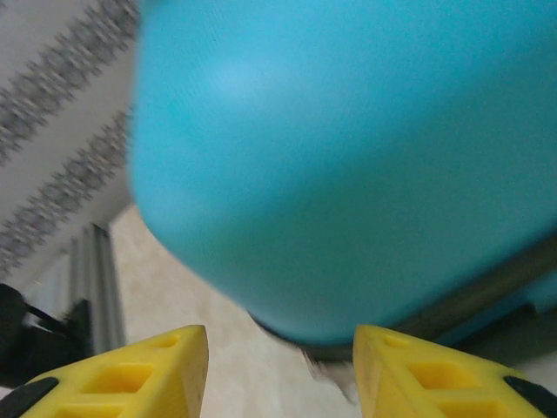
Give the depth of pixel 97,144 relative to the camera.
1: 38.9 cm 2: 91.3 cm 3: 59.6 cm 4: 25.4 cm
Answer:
3
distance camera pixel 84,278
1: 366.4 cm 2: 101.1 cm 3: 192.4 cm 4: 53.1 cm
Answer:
4
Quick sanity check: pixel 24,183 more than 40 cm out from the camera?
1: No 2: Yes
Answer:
2
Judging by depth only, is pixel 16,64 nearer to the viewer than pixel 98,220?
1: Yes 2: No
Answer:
1
